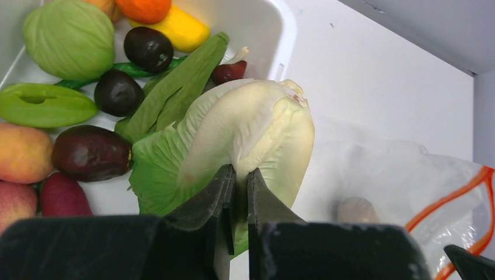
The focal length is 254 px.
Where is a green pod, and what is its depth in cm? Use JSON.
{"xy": [43, 105], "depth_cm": 29.8}
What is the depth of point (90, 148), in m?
0.297
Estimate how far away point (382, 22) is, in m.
0.662
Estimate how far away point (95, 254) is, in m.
0.031
